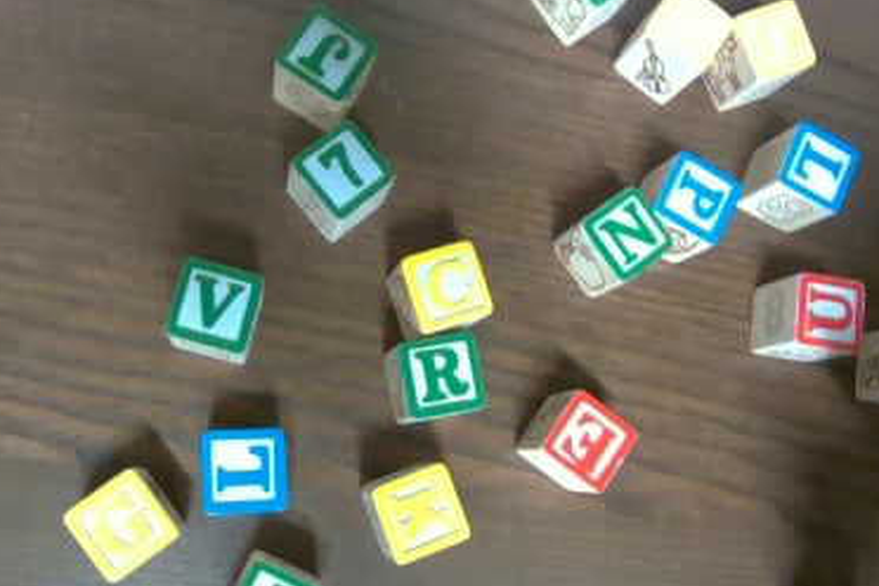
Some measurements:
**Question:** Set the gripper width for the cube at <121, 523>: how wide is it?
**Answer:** around 33 mm

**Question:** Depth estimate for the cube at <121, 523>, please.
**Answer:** around 271 mm

